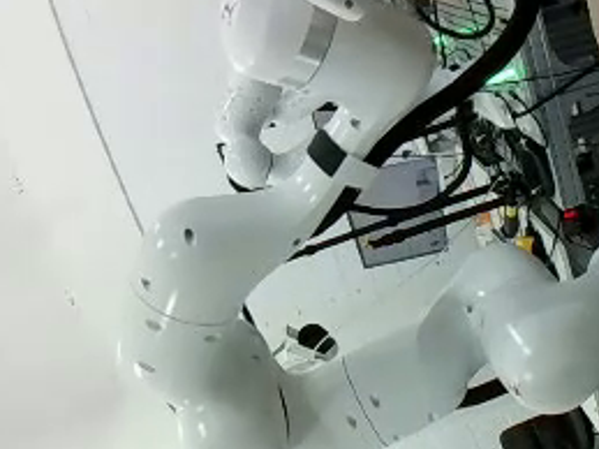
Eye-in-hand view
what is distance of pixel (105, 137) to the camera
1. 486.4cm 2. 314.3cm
1

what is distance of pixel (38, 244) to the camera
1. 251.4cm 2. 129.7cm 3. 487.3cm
3

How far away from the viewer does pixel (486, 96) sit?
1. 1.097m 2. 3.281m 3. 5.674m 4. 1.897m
4

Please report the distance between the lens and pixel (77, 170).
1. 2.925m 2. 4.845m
2

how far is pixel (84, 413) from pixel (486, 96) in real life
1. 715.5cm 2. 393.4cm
2

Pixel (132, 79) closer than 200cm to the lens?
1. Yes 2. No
2

